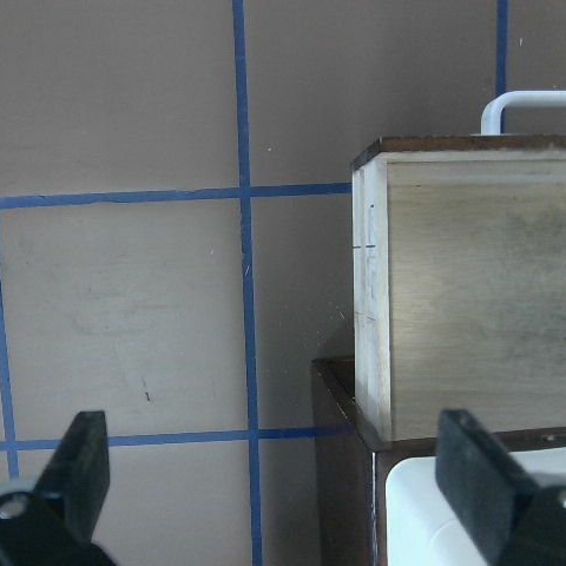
Relative to the gripper, how far over to the left or right is the handle? Round it.

Right by 18 centimetres.

Compute the distance along the gripper's forward axis from the finger tips to the handle. Round it.

Approx. 24 centimetres.

